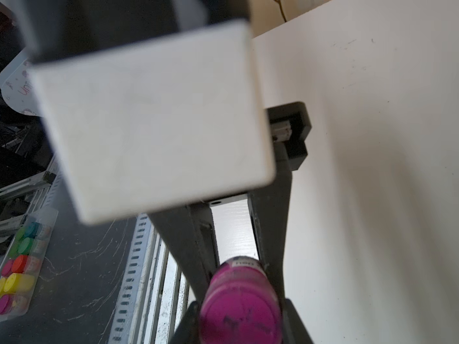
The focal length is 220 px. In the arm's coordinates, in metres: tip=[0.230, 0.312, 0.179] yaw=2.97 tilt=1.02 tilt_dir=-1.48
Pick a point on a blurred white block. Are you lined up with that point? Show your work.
Blurred white block: at (151, 117)
Spot straight below the gripper: (238, 315)
Gap right in the picture ~ 0.014 m (measured parallel to the ground, though from here the point appears left of the landing spot)
Gap up in the picture ~ 0.030 m
Picture right, in the arm's axes = (cos(yaw), sin(yaw)) = (cos(2.97), sin(2.97)) = (-0.985, 0.171)
Picture up, in the arm's axes = (-sin(yaw), cos(yaw)) = (-0.171, -0.985)
Move = gap right * picture right + gap up * picture up = 0.014 * (-0.985, 0.171) + 0.030 * (-0.171, -0.985) = (-0.019, -0.027) m
Goal = tip + move = (0.230, 0.312) + (-0.019, -0.027) = (0.211, 0.285) m
Length of the move = sqrt((-0.019)**2 + (-0.027)**2) = 0.033 m
Lined up (within 0.02 m)? 0.033 >= 0.02, so no
